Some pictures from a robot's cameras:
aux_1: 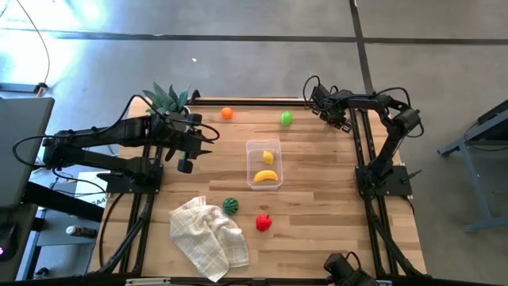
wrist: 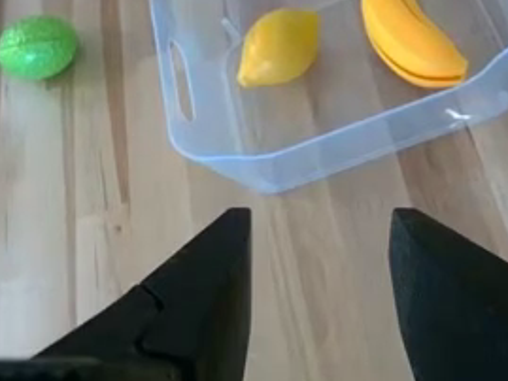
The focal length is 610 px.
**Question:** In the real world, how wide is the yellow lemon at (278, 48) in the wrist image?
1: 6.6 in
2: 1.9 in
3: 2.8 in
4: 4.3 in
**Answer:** 2

